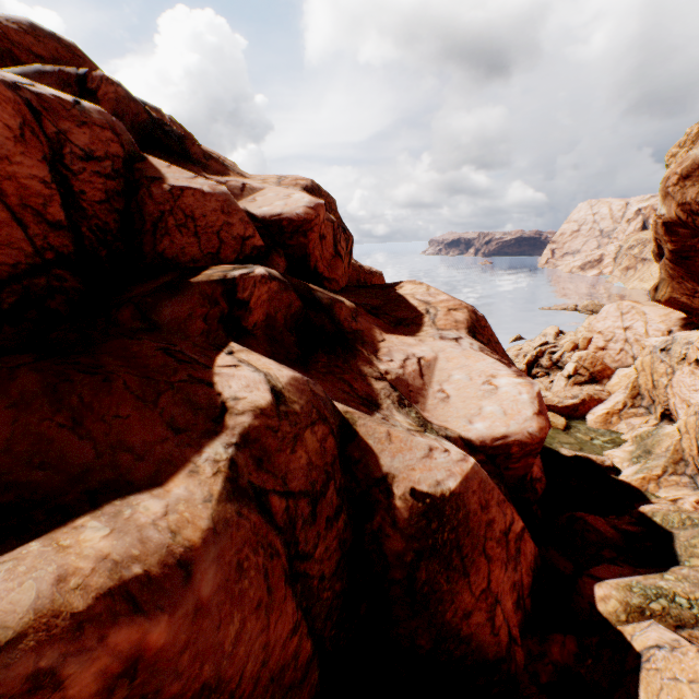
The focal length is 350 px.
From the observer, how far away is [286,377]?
9.99 meters

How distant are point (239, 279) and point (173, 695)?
35.5ft

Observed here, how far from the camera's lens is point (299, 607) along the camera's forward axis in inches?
296

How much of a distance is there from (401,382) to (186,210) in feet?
38.9

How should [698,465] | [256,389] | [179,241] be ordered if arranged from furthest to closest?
[698,465], [179,241], [256,389]

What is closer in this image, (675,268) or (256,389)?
(256,389)

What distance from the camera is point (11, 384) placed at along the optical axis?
7.20 meters

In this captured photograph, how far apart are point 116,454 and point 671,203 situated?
34.8 m

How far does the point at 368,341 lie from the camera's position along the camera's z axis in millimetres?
16953

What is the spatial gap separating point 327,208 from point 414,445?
21.0 metres

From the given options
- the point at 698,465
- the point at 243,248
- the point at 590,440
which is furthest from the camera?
the point at 590,440

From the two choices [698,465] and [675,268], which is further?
[675,268]

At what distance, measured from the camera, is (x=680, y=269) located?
26672 mm

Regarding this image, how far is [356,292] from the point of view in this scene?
2345 cm

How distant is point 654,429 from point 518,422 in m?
20.7

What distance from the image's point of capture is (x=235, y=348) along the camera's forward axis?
36.7 feet

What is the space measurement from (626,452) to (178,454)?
32.2 m

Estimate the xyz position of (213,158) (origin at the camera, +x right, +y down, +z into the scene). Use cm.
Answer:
(-933, -1307, 2397)

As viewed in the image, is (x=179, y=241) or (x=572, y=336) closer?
(x=179, y=241)

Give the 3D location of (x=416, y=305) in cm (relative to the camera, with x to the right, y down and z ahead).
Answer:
(412, -271, 2144)

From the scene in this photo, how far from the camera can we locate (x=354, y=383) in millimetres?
13680

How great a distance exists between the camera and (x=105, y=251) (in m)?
14.3

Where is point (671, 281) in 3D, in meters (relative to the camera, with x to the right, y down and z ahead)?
(26.34, -5.59, 28.62)
